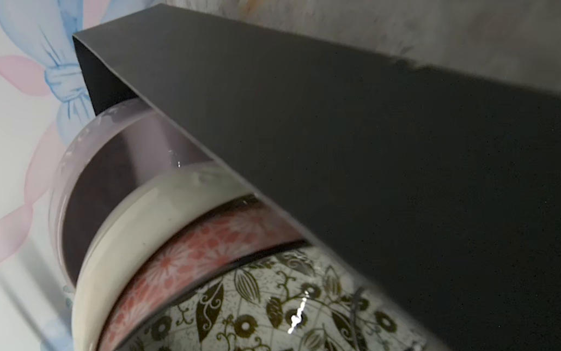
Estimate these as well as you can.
What's the depth of point column 556, row 32 in this frame (inches)? A rough figure will do. Answer: The camera sees point column 556, row 32 at a depth of 4 in.
What's the depth of point column 205, row 326 in this frame (inches)? A rough figure will do. Answer: The camera sees point column 205, row 326 at a depth of 6 in.
What's the depth of point column 291, row 291 in this frame (inches)? A rough figure will do. Answer: The camera sees point column 291, row 291 at a depth of 6 in.
What's the depth of point column 548, row 88 in this frame (inches)? A rough figure will do. Answer: The camera sees point column 548, row 88 at a depth of 4 in.
What's the depth of point column 98, row 338 in this frame (inches)? A rough figure will do. Answer: The camera sees point column 98, row 338 at a depth of 4 in.
What's the depth of point column 238, row 307 in this frame (inches)? A rough figure will do. Answer: The camera sees point column 238, row 307 at a depth of 6 in.
how about point column 302, row 333, is it farther than 12 in from the camera
Yes or no? Answer: no
